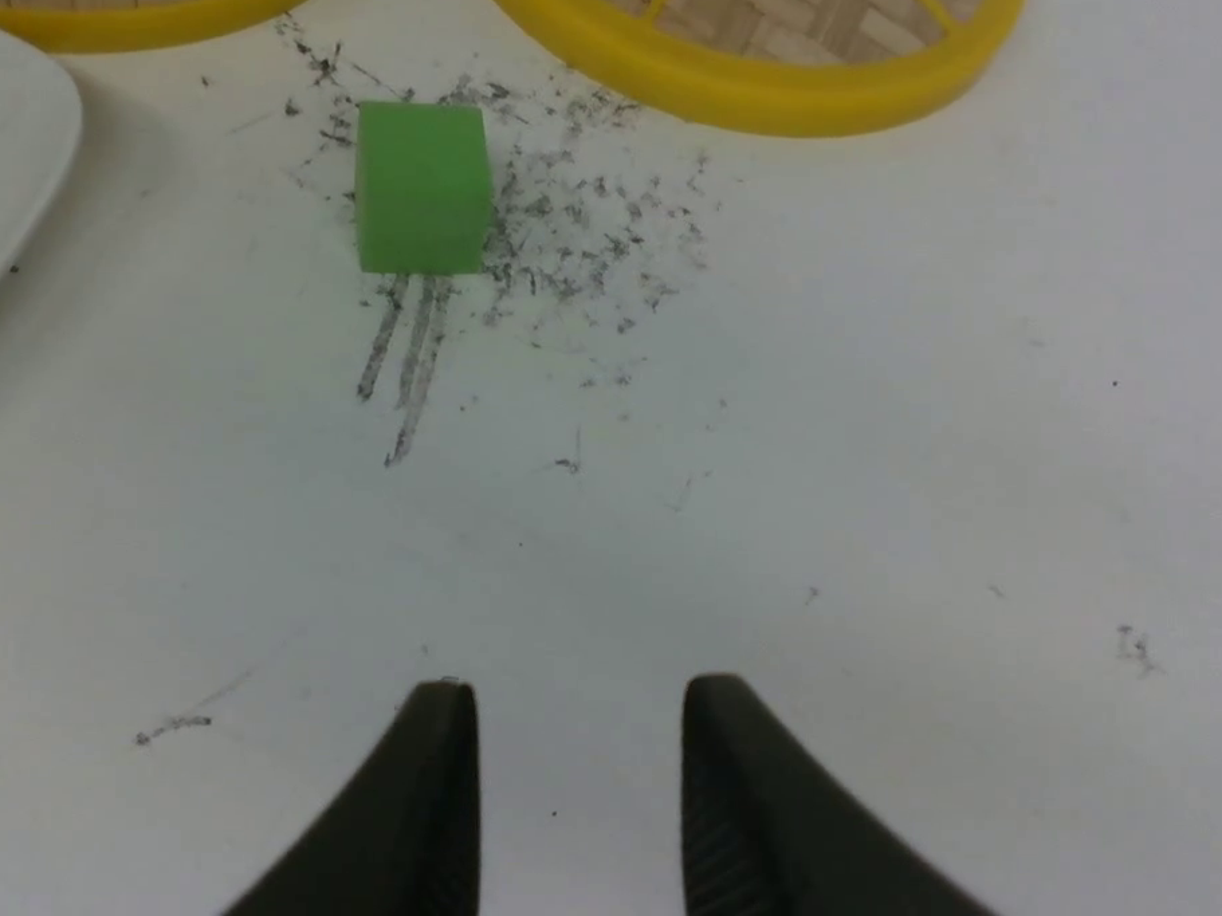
From the image, the width of the cube is estimated at 4 centimeters.
